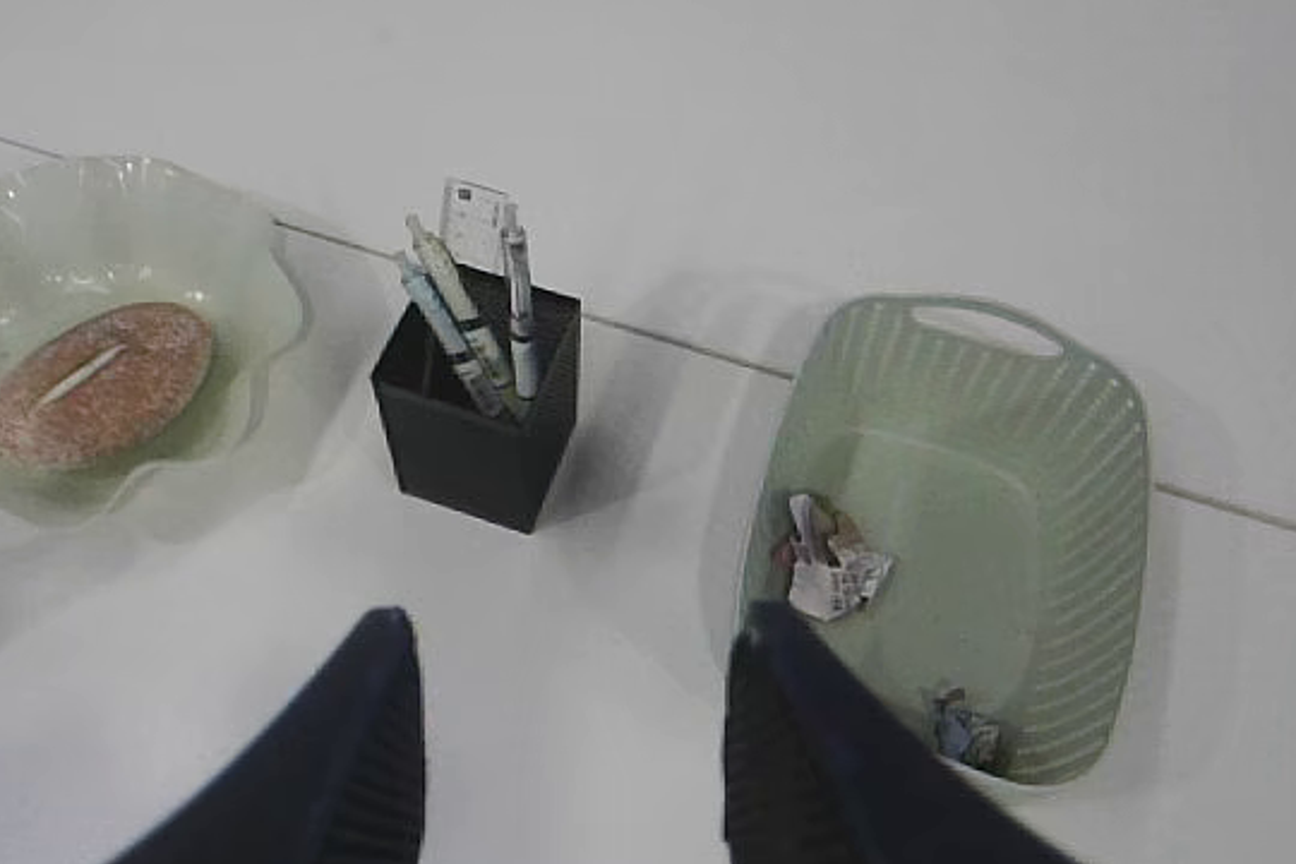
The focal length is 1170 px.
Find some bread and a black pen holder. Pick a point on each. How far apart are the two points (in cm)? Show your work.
Bread: at (99, 385), depth ≈ 55.9 cm
Black pen holder: at (476, 418), depth ≈ 49.6 cm
Gap across the image ≈ 18.4 cm
Depth gap = 55.9 − 49.6 = 6.3 cm
Distance = √(gap across the image² + depth gap²) = √(18.4² + 6.3²) = 19.4 cm
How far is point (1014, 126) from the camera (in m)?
0.72
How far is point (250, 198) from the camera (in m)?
0.69
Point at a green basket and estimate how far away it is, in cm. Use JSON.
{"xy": [1057, 464], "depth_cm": 56.9}
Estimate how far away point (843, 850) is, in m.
0.08
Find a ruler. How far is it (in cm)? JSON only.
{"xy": [471, 226], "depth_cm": 52.3}
